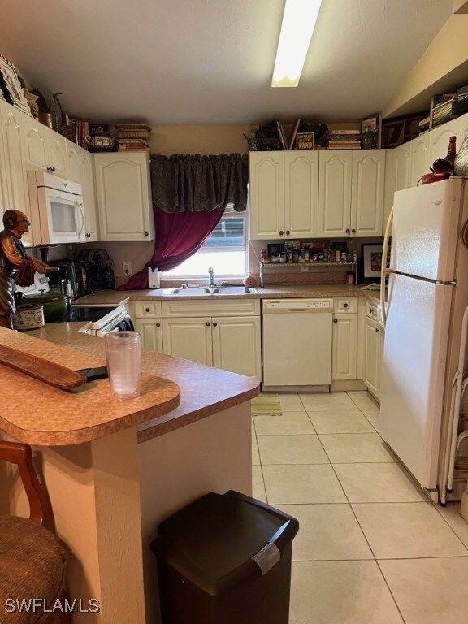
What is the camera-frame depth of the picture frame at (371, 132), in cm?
372.7
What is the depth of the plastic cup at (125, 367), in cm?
94.5
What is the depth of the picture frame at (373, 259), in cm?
402.0
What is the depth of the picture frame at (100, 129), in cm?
370.9
